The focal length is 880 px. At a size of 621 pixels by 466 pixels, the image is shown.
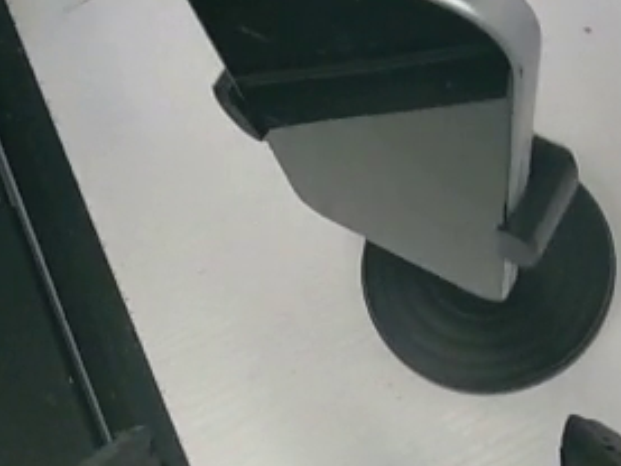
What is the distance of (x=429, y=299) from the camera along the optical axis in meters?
0.387

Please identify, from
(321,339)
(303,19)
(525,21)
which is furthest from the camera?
(321,339)

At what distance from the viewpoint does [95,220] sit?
0.449 meters

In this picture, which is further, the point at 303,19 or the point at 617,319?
the point at 617,319

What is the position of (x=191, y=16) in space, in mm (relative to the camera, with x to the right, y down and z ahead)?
(-60, -110, 471)

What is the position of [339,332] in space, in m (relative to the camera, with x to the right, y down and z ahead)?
(0.014, 0.046, 0.403)

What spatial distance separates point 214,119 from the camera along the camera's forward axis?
0.450 metres

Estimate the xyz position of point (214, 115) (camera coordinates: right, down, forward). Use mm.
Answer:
(-47, -58, 451)

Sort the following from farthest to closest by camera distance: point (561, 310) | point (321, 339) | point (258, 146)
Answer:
point (258, 146) > point (321, 339) > point (561, 310)

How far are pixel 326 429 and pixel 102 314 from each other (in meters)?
0.128

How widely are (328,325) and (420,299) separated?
0.152 feet

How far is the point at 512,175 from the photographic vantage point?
17.9 centimetres

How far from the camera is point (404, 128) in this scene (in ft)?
0.603

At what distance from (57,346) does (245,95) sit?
0.261 m

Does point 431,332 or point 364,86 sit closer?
point 364,86

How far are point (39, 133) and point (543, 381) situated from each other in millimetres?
287

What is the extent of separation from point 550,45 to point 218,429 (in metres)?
0.239

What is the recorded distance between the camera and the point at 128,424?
1.368 feet

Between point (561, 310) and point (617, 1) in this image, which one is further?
point (617, 1)

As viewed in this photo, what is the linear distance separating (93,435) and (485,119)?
313 millimetres

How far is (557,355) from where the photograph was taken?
0.371 metres

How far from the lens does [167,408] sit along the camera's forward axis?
0.414 metres

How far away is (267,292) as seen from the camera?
41.7cm
